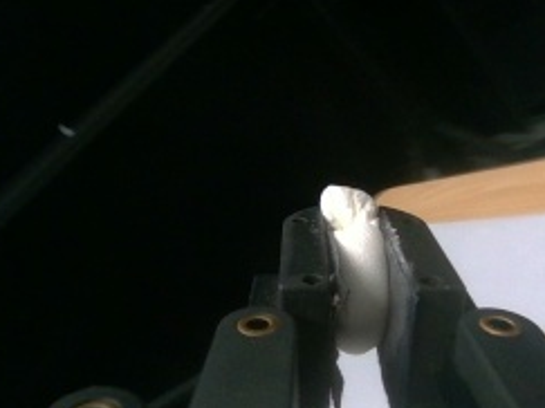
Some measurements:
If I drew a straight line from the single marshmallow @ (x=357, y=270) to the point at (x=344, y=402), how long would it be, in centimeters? roughly 33.5 cm
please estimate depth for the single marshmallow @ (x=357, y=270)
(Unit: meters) roughly 0.093 m
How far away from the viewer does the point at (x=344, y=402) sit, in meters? roughly 0.389 m
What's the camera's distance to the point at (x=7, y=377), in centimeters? roughly 65.5 cm
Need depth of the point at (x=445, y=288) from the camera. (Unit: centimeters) roughly 7.5 cm
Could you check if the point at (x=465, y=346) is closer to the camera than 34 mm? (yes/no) no
